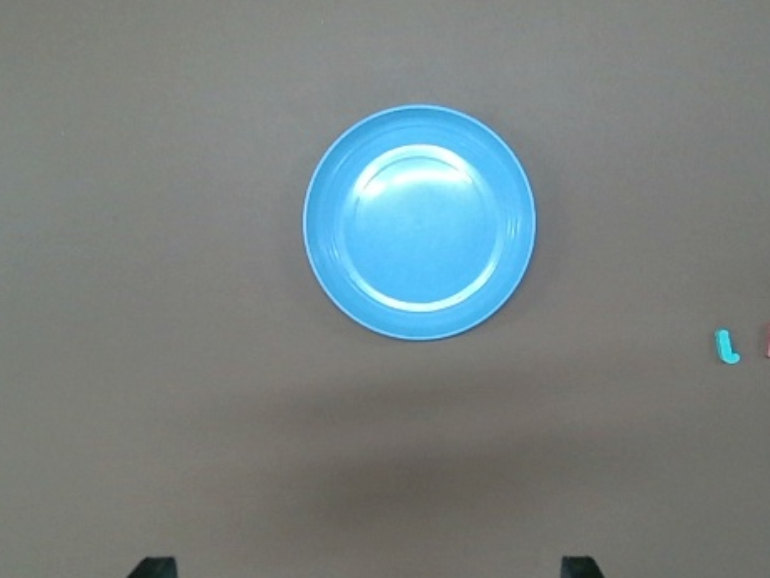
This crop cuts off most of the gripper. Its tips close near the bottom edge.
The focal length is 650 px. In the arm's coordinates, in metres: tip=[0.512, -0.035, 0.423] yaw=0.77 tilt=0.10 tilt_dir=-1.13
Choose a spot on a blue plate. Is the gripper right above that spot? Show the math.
Blue plate: at (419, 218)
Spot straight below the gripper: (415, 311)
Offset right in the image ~ 0.005 m
Offset up in the image ~ 0.080 m
Image right, in the arm's axes = (cos(yaw), sin(yaw)) = (cos(0.77), sin(0.77)) = (0.718, 0.696)
Image up, in the arm's axes = (-sin(yaw), cos(yaw)) = (-0.696, 0.718)
Move = offset right * image right + offset up * image up = 0.005 * (0.718, 0.696) + 0.080 * (-0.696, 0.718) = (-0.052, 0.061) m
Target = tip + move = (0.512, -0.035) + (-0.052, 0.061) = (0.460, 0.026) m
Length of the move = sqrt((-0.052)**2 + 0.061**2) = 0.080 m
Lined up (within 0.02 m)? 0.080 >= 0.02, so no
